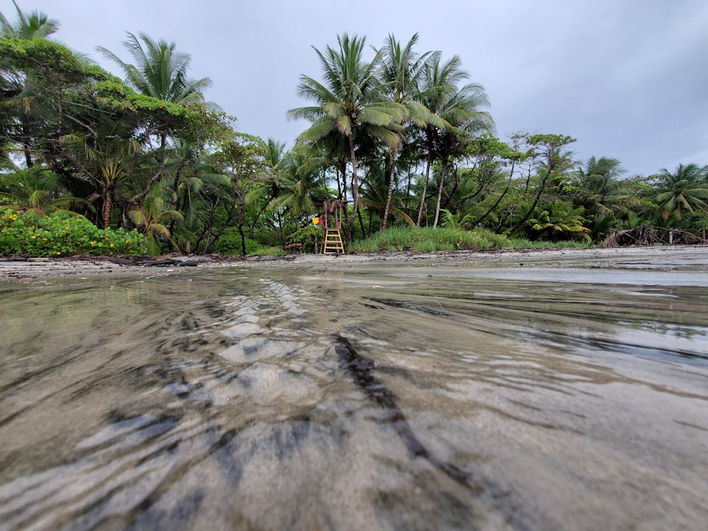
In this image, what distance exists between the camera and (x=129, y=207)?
13.3 meters

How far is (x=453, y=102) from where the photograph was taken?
14766mm

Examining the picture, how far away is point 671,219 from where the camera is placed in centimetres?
2170

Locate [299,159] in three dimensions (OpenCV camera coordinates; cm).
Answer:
(-297, -579, 1638)

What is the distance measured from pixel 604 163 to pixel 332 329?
89.7ft

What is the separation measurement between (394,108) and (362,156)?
11.8 feet

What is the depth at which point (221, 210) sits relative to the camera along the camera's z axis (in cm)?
2122

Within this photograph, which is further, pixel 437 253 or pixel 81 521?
pixel 437 253

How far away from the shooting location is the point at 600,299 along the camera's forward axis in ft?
5.38

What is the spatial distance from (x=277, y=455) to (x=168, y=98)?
17.7 m

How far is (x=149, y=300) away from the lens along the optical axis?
7.14 ft

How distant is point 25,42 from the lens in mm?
8609

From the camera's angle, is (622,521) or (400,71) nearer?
(622,521)

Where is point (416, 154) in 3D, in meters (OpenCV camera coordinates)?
(3.47, -6.13, 16.55)

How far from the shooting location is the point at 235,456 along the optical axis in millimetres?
470

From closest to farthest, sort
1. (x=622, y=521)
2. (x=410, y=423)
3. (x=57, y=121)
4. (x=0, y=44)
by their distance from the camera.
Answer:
1. (x=622, y=521)
2. (x=410, y=423)
3. (x=0, y=44)
4. (x=57, y=121)

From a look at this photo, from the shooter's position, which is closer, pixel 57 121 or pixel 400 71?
pixel 57 121

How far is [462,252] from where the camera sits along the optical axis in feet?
34.3

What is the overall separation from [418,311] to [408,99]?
1562 centimetres

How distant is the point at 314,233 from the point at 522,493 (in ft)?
48.3

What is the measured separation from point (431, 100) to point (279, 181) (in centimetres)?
880

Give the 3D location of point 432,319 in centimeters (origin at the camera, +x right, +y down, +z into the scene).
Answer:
(36, 25, 136)

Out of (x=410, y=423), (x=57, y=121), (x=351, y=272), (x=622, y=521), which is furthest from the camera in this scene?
(x=57, y=121)
